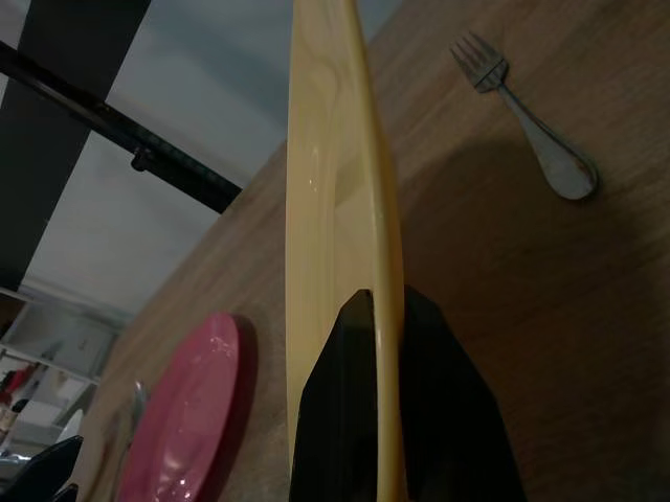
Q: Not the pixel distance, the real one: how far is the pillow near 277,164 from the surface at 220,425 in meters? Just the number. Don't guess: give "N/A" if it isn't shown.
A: N/A
